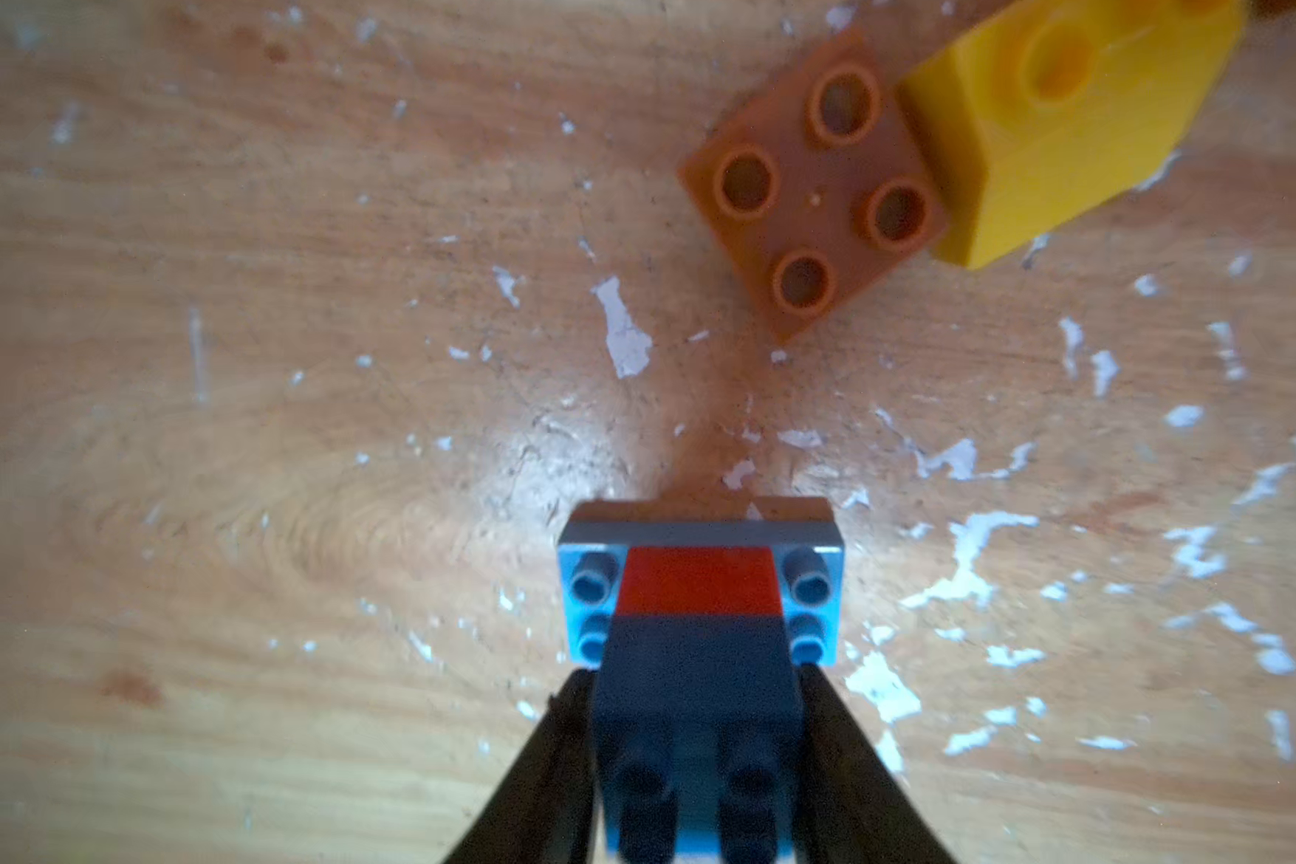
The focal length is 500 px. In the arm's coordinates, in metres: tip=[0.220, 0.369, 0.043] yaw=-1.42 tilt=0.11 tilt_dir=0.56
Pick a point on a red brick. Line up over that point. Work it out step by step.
Red brick: at (698, 583)
Where the gripper would land: (696, 692)
Gap right in the image ≈ 0.000 m
Gap up in the image ≈ 0.016 m
Image right, in the arm's axes = (cos(yaw), sin(yaw)) = (cos(-1.42), sin(-1.42)) = (0.150, -0.989)
Image up, in the arm's axes = (-sin(yaw), cos(yaw)) = (0.989, 0.150)
Move = gap right × image right + gap up × image up = 0.000 × (0.150, -0.989) + 0.016 × (0.989, 0.150) = (0.016, 0.002) m
Goal = tip + move = (0.220, 0.369) + (0.016, 0.002) = (0.236, 0.371) m
Distance to move = √(0.016² + 0.002²) = 0.016 m
Lined up before the move (within 0.02 m)? 0.016 < 0.02, so yes
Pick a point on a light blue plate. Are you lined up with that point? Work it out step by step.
Light blue plate: at (588, 591)
Where the gripper would land: (696, 692)
Gap right in the image ≈ -0.024 m
Gap up in the image ≈ 0.008 m
Image right, in the arm's axes = (cos(yaw), sin(yaw)) = (cos(-1.42), sin(-1.42)) = (0.150, -0.989)
Image up, in the arm's axes = (-sin(yaw), cos(yaw)) = (0.989, 0.150)
Move = gap right × image right + gap up × image up = -0.024 × (0.150, -0.989) + 0.008 × (0.989, 0.150) = (0.004, 0.025) m
Goal = tip + move = (0.220, 0.369) + (0.004, 0.025) = (0.224, 0.394) m
Distance to move = √(0.004² + 0.025²) = 0.025 m
Lined up (within 0.02 m)? 0.025 ≥ 0.02, so no
